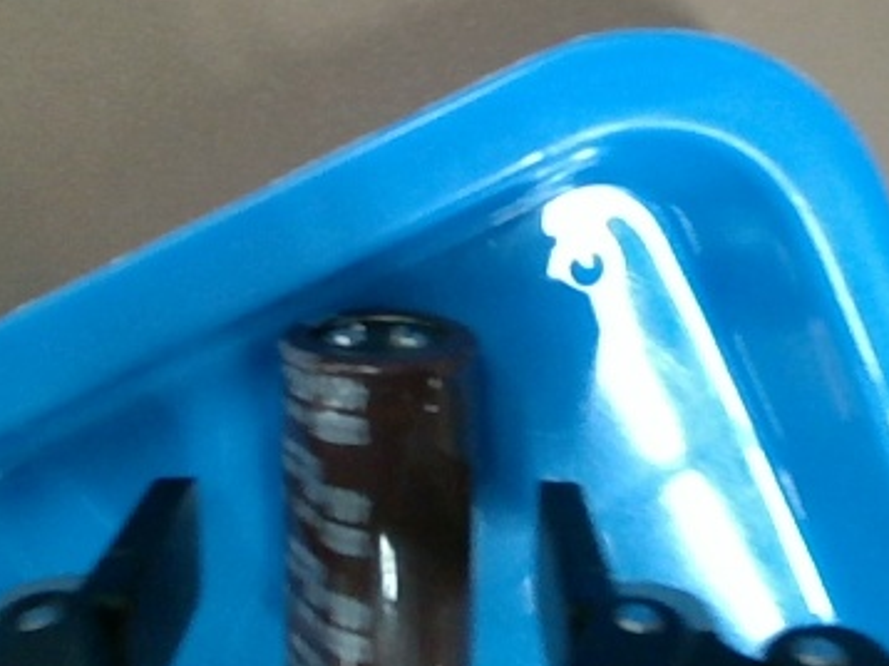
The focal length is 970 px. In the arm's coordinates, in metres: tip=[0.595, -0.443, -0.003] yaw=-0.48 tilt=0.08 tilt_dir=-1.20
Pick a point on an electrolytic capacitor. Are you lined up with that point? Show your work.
Electrolytic capacitor: pixel (376, 533)
Where the gripper would land: (364, 561)
Gap right in the picture ≈ 0.002 m
Gap up in the picture ≈ 0.022 m
Picture right, in the arm's axes = (cos(yaw), sin(yaw)) = (cos(-0.48), sin(-0.48)) = (0.887, -0.462)
Picture up, in the arm's axes = (-sin(yaw), cos(yaw)) = (0.462, 0.887)
Move = gap right × picture right + gap up × picture up = 0.002 × (0.887, -0.462) + 0.022 × (0.462, 0.887) = (0.012, 0.019) m
Target = tip + move = (0.595, -0.443) + (0.012, 0.019) = (0.607, -0.424) m
Length of the move = √(0.012² + 0.019²) = 0.022 m
Lined up (within 0.02 m)? 0.022 ≥ 0.02, so no
